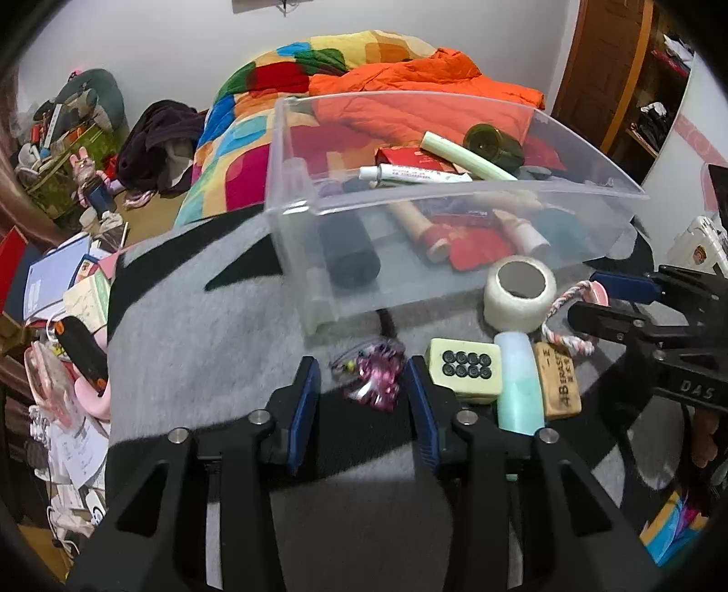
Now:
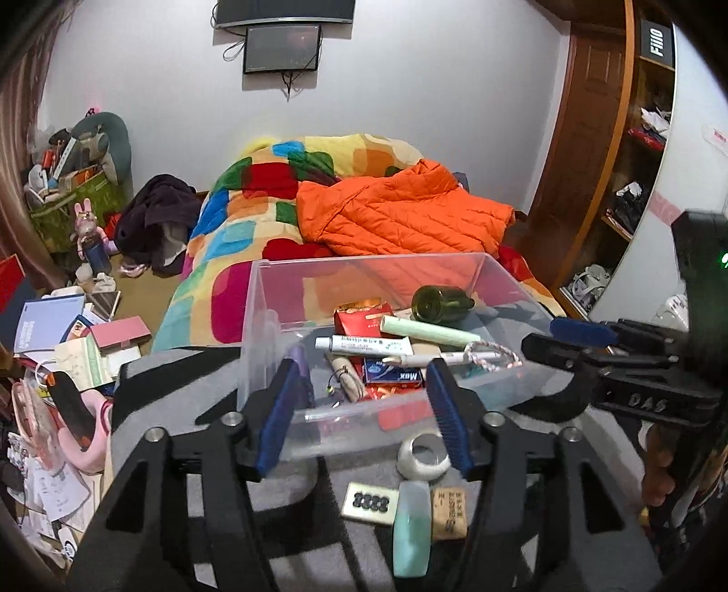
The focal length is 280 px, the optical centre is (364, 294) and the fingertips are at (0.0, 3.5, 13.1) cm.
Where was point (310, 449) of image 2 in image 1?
[367, 300]
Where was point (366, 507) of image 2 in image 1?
[462, 374]
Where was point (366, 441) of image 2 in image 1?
[438, 286]
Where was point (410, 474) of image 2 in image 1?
[505, 319]
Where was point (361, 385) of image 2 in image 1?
[423, 218]
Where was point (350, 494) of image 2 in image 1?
[436, 356]
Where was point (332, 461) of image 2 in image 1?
[400, 313]
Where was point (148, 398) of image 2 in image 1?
[149, 282]
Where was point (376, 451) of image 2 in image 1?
[454, 297]
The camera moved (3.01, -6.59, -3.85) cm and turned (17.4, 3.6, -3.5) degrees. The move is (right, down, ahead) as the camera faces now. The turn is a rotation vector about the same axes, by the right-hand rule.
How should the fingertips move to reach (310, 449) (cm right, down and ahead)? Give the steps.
In image 1: (367, 300)
Lens distortion: too large to triangulate
Estimated depth ≈ 16.1 cm
Right of the camera ≈ -3.5 cm
Down from the camera ≈ 10.2 cm
Offset = (right, down, depth) - fingertips = (-3.5, 10.2, 16.1) - (0.0, 3.5, 13.1) = (-3.5, 6.7, 3.0) cm
Between the fingers? no
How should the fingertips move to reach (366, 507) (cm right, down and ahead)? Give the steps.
In image 1: (462, 374)
Lens distortion: noticeable, but triangulation still works here
Corrected for the turn = (462, 374) rotated by (-17.4, -3.6, 3.5) degrees = (447, 482)
Parallax in x = 447 - 366 = 81 px
Pixels from centre = 447 - 364 = 83 px
Depth = (focal length × move right - pixels from centre × move ahead) / parallax = (280 × 3.01 - 83 × (-3.85)) / 81 = (842.8 - (-319.55)) / 81 = 1162.35 / 81 = 14.3 cm
Right of the camera ≈ 0.1 cm
Down from the camera ≈ 13.9 cm
Offset = (right, down, depth) - fingertips = (0.1, 13.9, 14.3) - (0.0, 3.5, 13.1) = (0.1, 10.4, 1.2) cm
Between the fingers? no
